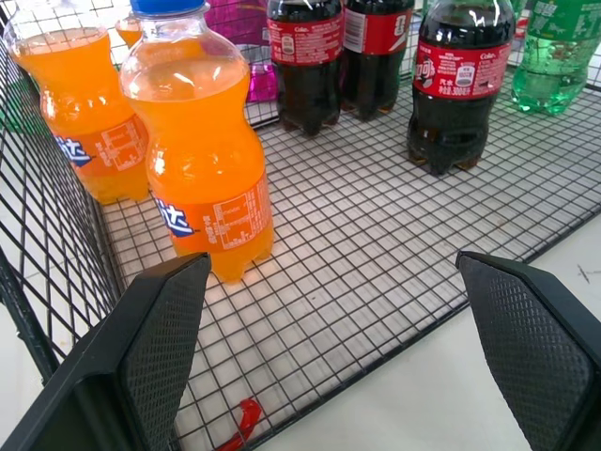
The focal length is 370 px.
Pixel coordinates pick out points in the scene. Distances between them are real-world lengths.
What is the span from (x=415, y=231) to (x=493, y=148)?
0.137 metres

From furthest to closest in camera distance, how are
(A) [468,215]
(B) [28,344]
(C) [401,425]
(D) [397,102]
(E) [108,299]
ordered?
(D) [397,102] → (A) [468,215] → (E) [108,299] → (C) [401,425] → (B) [28,344]

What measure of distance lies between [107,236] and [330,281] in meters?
0.162

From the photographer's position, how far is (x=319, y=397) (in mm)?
180

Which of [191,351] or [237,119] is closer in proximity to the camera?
[191,351]

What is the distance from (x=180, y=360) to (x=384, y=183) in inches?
9.66

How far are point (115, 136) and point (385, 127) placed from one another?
0.241m

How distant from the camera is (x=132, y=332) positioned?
2.49 inches

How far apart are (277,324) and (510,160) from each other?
0.805 feet

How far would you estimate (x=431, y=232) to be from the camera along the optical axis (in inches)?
10.06

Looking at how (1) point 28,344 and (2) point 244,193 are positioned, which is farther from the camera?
(2) point 244,193

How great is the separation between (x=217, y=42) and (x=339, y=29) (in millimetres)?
176

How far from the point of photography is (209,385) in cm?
18.8

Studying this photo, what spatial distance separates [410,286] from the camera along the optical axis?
0.736 feet

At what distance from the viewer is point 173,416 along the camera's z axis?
75 millimetres

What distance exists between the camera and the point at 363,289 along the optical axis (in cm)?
22.4

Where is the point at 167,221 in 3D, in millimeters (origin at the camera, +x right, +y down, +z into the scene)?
(-71, -3, 197)

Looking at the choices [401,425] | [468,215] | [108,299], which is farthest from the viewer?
[468,215]

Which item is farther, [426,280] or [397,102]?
[397,102]

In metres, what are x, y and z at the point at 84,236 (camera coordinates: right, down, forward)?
(-0.140, 0.006, 0.238)

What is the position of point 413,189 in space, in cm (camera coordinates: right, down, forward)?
(8.9, -3.0, 29.1)

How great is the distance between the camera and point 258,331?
8.23 inches

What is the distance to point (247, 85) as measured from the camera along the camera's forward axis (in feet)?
0.572
